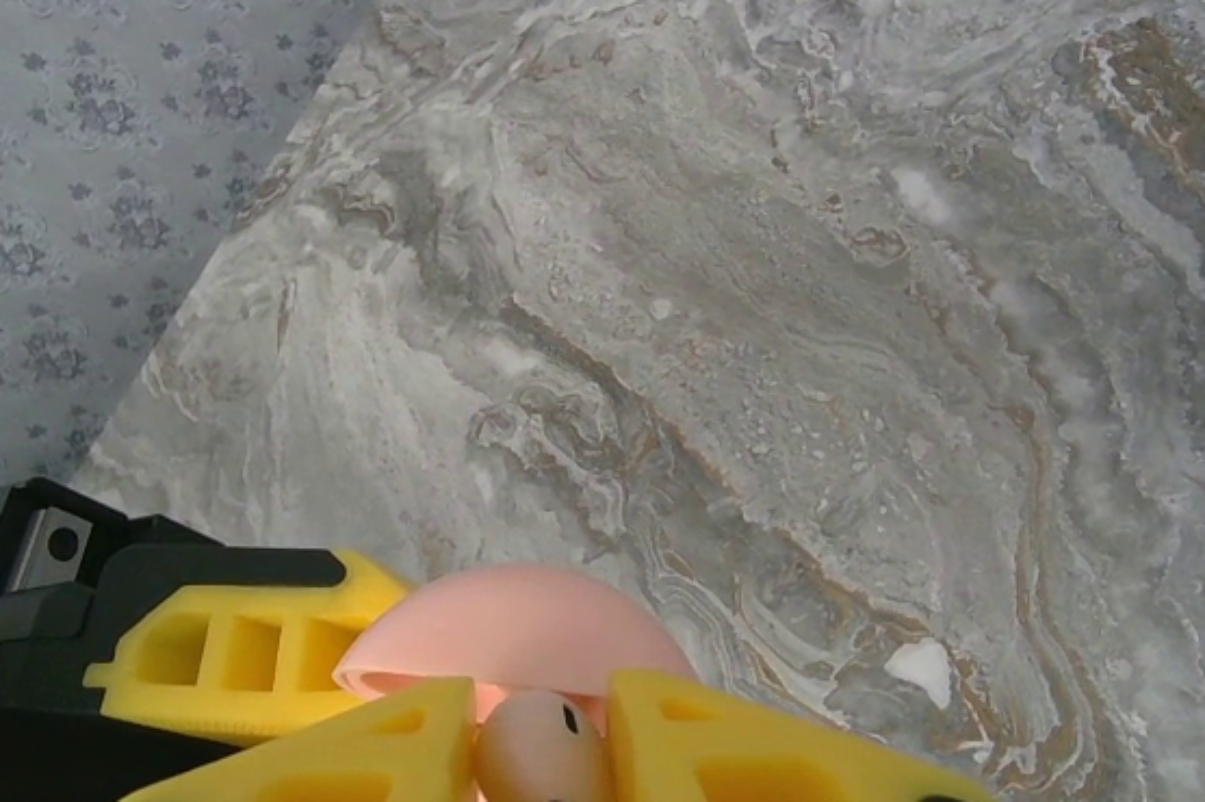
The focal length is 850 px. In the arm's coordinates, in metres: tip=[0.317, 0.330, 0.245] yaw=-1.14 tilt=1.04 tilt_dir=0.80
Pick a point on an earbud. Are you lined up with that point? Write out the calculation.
Earbud: at (542, 770)
Going straight down, the gripper lands at: (544, 710)
Error right in the image ≈ 0.006 m
Error up in the image ≈ -0.007 m
Image right, in the arm's axes = (cos(yaw), sin(yaw)) = (cos(-1.14), sin(-1.14)) = (0.418, -0.909)
Image up, in the arm's axes = (-sin(yaw), cos(yaw)) = (0.909, 0.418)
Move = error right × image right + error up × image up = 0.006 × (0.418, -0.909) + (-0.007) × (0.909, 0.418) = (-0.004, -0.008) m
New position = tip + move = (0.317, 0.330) + (-0.004, -0.008) = (0.313, 0.322) m
Length of the move = √((-0.004)² + (-0.008)²) = 0.009 m
Lined up (within 0.02 m)? 0.009 < 0.02, so yes
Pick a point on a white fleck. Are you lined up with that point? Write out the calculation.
White fleck: at (917, 662)
Going straight down, the gripper lands at: (544, 710)
Error right in the image ≈ 0.006 m
Error up in the image ≈ 0.036 m
Image right, in the arm's axes = (cos(yaw), sin(yaw)) = (cos(-1.14), sin(-1.14)) = (0.418, -0.909)
Image up, in the arm's axes = (-sin(yaw), cos(yaw)) = (0.909, 0.418)
Move = error right × image right + error up × image up = 0.006 × (0.418, -0.909) + 0.036 × (0.909, 0.418) = (0.035, 0.010) m
New position = tip + move = (0.317, 0.330) + (0.035, 0.010) = (0.352, 0.340) m
Length of the move = √(0.035² + 0.010²) = 0.036 m
Lined up (within 0.02 m)? 0.036 ≥ 0.02, so no
